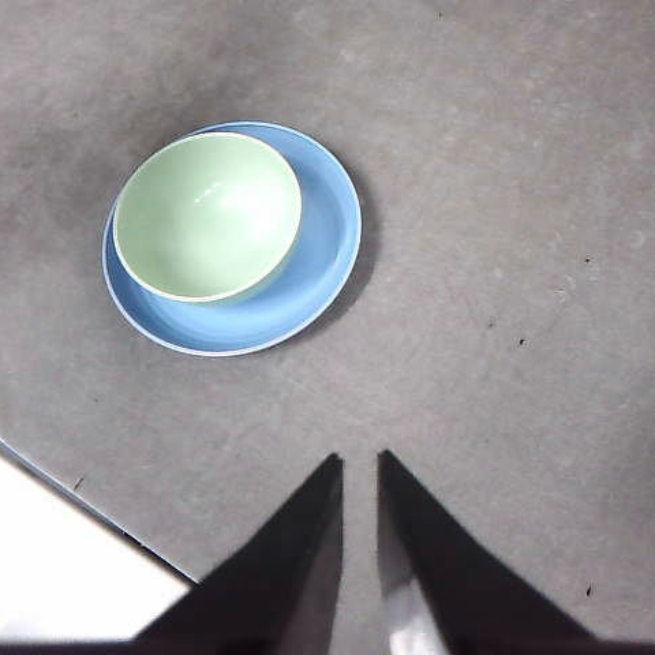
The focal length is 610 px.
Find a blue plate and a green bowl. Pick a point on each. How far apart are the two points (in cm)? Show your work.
Blue plate: pixel (254, 324), depth ≈ 46.1 cm
Green bowl: pixel (208, 210), depth ≈ 49.1 cm
Difference in the image plane ≈ 10.0 cm
Depth difference = 49.1 - 46.1 = 3.0 cm
Total distance = sqrt(difference in the image plane^2 + depth difference^2) = sqrt(10.0^2 + 3.0^2) = 10.4 cm
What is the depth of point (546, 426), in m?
0.423
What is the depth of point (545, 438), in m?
0.420
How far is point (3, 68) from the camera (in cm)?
58.9
